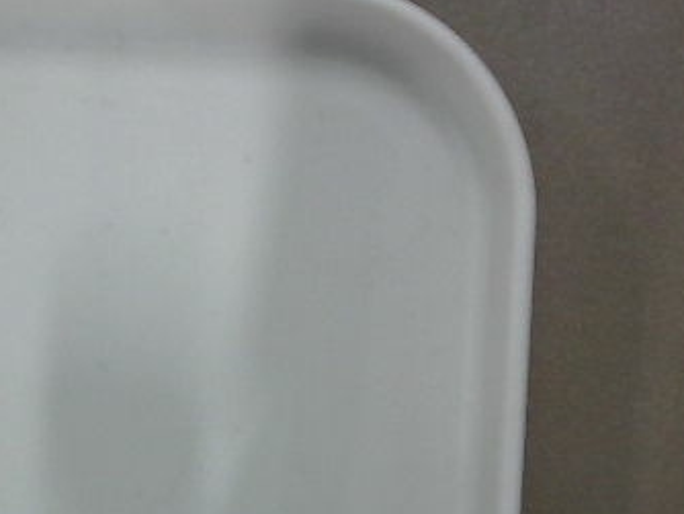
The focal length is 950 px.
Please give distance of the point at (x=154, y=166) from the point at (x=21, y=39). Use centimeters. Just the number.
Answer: 3.0
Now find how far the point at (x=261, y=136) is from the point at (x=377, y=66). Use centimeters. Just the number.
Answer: 2.2
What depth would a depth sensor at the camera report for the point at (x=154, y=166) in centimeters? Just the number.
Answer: 15.4
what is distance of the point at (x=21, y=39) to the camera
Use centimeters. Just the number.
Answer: 15.5
